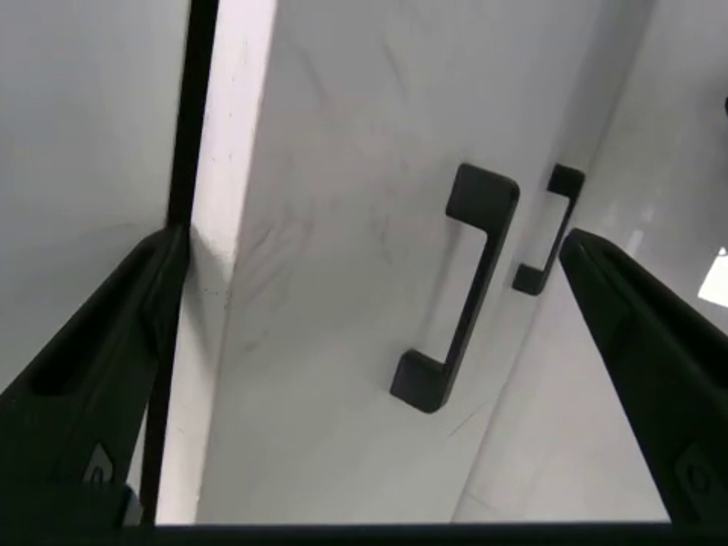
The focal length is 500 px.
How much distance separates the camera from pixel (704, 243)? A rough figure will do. Around 0.48 m
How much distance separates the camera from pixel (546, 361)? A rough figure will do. Around 0.58 m
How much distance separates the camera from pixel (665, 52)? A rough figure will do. Around 0.46 m
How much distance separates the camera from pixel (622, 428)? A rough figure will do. Around 0.55 m
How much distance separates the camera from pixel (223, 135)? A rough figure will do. Around 0.12 m
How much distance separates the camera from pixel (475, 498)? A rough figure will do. Around 0.65 m
